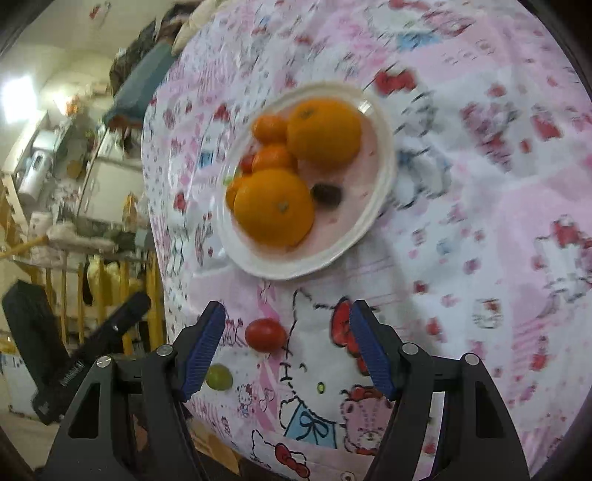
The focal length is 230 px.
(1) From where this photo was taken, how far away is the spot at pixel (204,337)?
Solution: About 0.086 meters.
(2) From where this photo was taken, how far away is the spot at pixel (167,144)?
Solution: About 0.418 meters.
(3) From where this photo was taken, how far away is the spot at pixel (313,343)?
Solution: About 0.172 meters.
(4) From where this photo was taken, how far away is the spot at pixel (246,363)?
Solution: About 0.214 meters.
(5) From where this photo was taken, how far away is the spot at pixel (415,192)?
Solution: About 0.133 meters.
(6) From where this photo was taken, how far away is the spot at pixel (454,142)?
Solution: About 0.114 meters.
